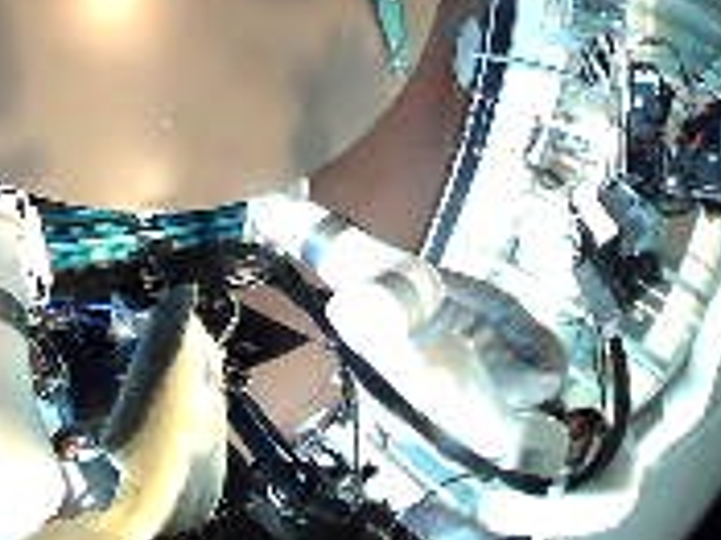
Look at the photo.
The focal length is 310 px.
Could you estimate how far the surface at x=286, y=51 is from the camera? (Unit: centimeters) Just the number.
30.1
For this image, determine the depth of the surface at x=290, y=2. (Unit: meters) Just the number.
0.264
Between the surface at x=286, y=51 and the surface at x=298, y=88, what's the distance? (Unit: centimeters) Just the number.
5.4
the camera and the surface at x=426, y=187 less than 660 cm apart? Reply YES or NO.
YES
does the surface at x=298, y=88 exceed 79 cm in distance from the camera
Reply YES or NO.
NO
